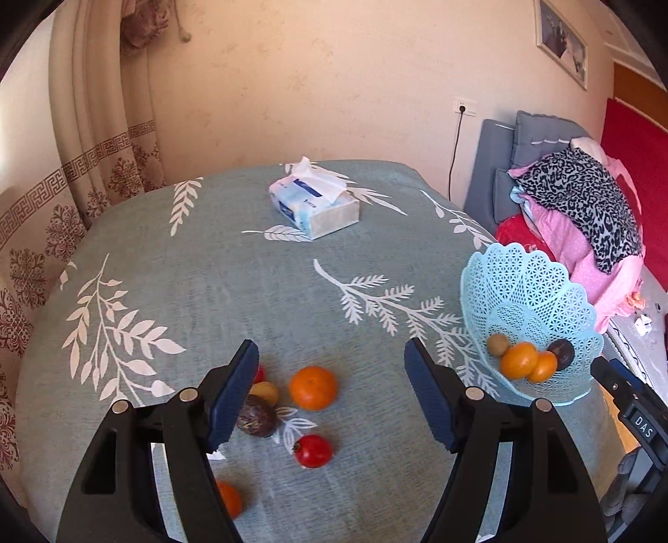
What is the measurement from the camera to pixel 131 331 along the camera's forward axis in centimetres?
23.6

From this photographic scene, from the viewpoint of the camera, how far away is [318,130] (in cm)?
100.3

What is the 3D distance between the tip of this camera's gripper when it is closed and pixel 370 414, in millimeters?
114

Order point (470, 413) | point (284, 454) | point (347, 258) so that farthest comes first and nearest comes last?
point (347, 258) > point (284, 454) > point (470, 413)

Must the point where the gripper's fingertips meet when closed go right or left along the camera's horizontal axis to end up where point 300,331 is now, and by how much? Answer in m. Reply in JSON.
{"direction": "left", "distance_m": 0.031}

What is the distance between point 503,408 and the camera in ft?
0.203

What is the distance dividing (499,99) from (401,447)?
1.779 meters

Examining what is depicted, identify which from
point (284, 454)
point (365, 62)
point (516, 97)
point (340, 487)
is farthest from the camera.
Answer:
point (516, 97)

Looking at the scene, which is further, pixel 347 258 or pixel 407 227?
pixel 407 227

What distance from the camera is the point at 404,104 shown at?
1.003 m

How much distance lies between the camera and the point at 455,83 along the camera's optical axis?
956 mm

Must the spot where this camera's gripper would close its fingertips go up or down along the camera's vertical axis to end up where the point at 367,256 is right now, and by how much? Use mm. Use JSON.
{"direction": "up", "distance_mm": 60}

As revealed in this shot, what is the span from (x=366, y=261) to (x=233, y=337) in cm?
19.1

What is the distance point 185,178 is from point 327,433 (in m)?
1.144

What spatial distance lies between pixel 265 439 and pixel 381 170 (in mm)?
533

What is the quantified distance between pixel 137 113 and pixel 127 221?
0.678 metres

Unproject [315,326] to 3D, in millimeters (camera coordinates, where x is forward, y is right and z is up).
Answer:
(265, -17, -53)

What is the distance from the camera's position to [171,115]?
0.748m

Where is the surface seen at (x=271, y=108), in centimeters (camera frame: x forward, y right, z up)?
(87.9, -24.8, 69.0)

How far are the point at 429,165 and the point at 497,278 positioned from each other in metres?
1.207

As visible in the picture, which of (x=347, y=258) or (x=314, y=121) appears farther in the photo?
(x=314, y=121)

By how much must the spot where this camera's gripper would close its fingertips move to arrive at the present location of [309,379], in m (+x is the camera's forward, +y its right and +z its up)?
(0.062, -0.017, -0.048)

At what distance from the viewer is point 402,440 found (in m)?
0.179

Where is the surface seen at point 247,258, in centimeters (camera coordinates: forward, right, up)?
(33.2, -11.2, 2.3)

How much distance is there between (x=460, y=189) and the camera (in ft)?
4.703

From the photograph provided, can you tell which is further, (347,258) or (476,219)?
(476,219)

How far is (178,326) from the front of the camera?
9.87 inches
